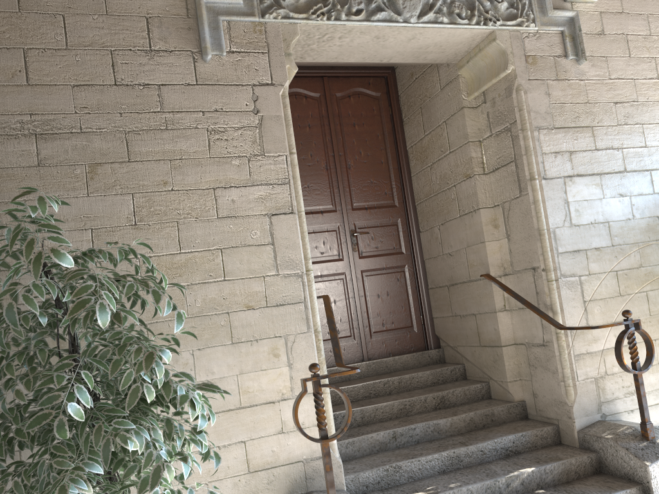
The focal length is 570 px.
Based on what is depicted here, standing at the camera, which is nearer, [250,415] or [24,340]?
[24,340]

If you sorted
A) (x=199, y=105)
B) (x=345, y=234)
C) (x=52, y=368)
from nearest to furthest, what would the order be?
(x=52, y=368), (x=199, y=105), (x=345, y=234)

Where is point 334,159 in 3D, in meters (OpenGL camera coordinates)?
(0.04, 0.79, -3.96)

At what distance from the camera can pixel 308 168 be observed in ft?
12.8

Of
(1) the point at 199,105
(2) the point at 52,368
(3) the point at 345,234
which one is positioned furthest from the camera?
(3) the point at 345,234

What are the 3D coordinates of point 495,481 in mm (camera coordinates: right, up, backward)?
(761, -955, -2616)

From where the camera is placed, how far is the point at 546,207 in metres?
3.02

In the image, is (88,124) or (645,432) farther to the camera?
(645,432)

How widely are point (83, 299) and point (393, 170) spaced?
297cm

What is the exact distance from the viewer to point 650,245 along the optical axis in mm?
3216

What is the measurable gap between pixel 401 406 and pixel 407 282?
1.03 metres

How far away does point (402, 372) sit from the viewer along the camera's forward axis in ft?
12.3

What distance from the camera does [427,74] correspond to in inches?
147

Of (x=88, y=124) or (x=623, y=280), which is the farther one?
(x=623, y=280)

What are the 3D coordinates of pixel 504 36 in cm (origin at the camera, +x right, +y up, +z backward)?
(94, 127, -306)

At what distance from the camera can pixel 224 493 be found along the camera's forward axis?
7.74 ft

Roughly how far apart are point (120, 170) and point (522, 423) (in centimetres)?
245

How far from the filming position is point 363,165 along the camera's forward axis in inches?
159

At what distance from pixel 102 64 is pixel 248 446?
1.72 meters

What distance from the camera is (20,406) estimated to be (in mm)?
1678

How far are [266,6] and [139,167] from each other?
38.2 inches

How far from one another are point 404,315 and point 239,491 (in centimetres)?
196

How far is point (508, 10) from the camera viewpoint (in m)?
3.06
